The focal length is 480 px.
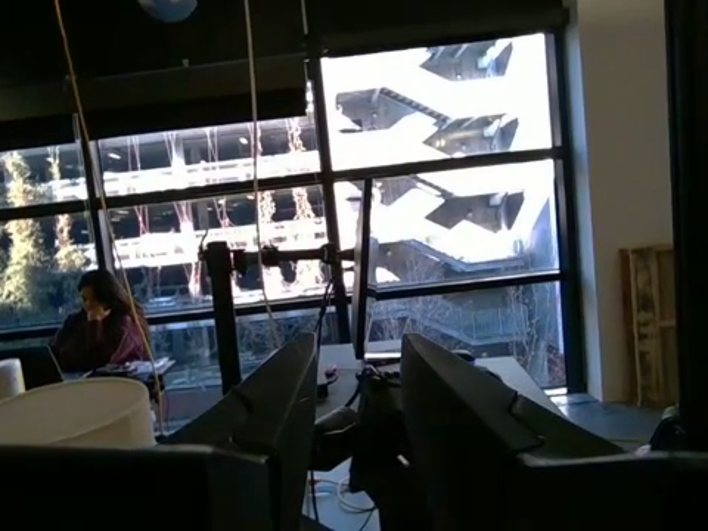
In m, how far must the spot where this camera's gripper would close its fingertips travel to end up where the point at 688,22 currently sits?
0.53

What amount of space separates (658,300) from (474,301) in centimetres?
113.0

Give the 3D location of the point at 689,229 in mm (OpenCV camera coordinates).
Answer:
(327, -35, 493)

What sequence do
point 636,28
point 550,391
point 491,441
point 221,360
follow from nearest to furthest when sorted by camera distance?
1. point 491,441
2. point 221,360
3. point 636,28
4. point 550,391

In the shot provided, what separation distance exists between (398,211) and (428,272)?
47.9 cm

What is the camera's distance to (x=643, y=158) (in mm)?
3178

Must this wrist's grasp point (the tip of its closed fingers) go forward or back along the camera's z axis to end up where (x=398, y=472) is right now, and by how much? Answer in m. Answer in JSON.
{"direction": "forward", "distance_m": 0.377}

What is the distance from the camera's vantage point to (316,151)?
127.81 inches

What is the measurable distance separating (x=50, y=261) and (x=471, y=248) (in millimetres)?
2917

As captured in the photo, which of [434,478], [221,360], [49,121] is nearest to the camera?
[434,478]

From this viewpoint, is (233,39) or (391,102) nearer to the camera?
(233,39)

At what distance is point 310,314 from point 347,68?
169.0cm

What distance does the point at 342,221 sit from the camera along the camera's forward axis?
10.841 ft

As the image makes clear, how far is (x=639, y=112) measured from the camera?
315.1cm

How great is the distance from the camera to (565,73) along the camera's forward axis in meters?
3.29

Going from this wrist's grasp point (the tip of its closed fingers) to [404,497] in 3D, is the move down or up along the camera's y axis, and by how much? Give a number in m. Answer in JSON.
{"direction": "down", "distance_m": 0.209}

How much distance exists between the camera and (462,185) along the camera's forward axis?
3417mm

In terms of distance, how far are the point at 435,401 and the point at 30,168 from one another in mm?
3702

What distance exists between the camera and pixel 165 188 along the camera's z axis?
314.8cm

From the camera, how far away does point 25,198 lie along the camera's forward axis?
301.9 cm

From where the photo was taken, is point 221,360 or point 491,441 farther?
point 221,360

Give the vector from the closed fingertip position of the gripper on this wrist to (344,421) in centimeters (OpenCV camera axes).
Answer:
(-1.3, 16.3, 44.9)

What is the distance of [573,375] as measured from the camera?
3.52 metres

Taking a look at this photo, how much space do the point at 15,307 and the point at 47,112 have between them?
4.386ft

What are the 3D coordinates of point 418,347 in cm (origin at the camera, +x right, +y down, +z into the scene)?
(1.3, 1.7, 9.8)

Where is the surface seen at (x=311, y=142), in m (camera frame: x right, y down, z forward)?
(-0.291, -0.836, 3.241)

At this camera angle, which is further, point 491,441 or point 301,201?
point 301,201
